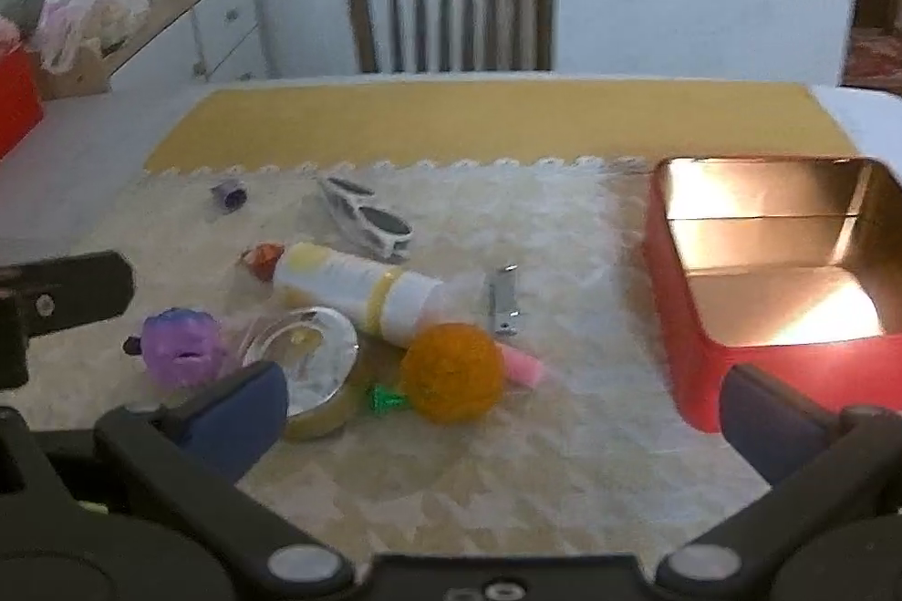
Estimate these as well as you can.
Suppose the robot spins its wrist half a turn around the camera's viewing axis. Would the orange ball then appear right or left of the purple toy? left
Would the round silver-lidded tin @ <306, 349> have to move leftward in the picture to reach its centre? no
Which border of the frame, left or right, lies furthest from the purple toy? right
